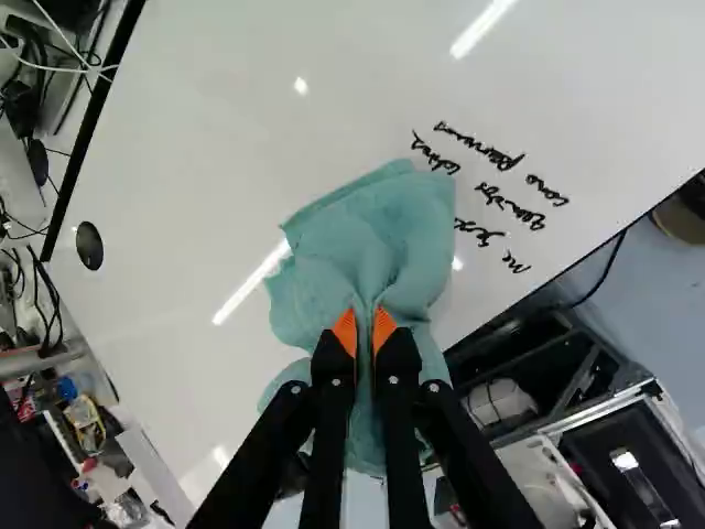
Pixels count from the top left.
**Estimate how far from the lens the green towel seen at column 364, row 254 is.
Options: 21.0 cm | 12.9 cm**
21.0 cm

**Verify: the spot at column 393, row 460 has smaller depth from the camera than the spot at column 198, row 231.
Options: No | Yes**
Yes

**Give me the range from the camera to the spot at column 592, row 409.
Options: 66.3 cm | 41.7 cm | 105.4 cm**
41.7 cm

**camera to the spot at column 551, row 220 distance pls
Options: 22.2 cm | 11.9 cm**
22.2 cm

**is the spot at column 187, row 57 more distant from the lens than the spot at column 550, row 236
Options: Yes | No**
Yes

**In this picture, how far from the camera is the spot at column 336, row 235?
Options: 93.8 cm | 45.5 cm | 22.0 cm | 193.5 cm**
22.0 cm

